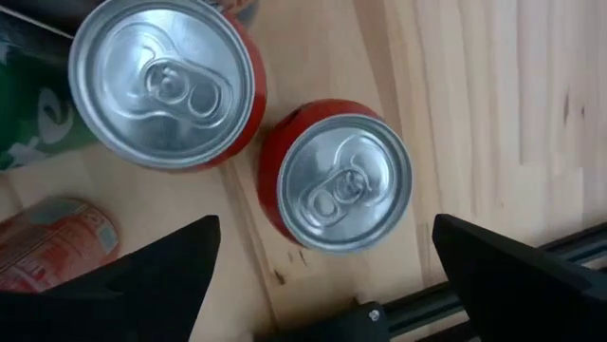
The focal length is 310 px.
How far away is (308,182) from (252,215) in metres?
0.136

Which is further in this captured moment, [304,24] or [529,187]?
[529,187]

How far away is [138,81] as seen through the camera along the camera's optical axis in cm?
8.8

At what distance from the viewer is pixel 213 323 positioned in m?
0.248

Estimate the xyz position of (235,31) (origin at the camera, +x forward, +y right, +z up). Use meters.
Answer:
(0.094, -0.020, 0.043)

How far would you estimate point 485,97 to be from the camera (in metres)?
0.257

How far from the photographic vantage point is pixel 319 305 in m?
0.266

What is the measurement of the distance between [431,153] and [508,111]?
81mm

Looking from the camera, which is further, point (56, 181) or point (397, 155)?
point (56, 181)

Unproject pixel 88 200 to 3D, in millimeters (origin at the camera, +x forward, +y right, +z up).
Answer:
(208, -146, -19)

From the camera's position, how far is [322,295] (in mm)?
265

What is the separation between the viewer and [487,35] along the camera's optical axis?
0.245 metres

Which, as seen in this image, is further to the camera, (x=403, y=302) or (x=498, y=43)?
(x=403, y=302)

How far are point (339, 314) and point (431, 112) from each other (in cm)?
18.2

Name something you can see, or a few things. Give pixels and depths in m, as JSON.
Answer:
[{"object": "orange can", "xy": [52, 249], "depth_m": 0.151}]

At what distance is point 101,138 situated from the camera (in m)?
0.089

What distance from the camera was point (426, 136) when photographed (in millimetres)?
253

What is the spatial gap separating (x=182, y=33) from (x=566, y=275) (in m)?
0.111
